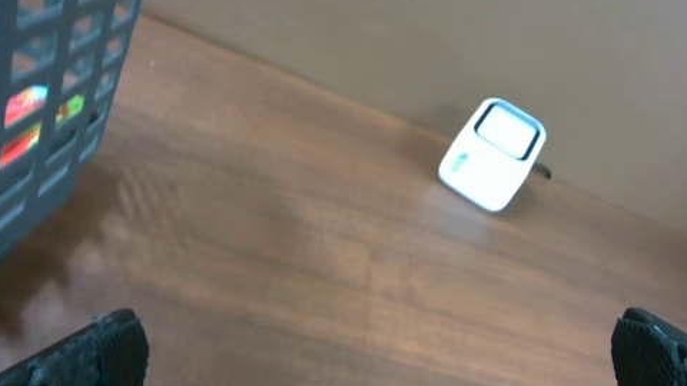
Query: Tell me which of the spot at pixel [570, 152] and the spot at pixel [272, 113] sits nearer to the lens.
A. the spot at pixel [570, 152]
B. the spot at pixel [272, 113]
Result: B
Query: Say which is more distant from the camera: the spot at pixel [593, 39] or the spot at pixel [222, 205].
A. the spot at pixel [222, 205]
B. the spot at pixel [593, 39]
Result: B
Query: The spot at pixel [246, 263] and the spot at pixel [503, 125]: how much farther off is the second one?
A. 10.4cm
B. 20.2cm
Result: B
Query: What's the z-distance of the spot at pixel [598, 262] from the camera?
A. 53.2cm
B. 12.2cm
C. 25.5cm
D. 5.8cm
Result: A
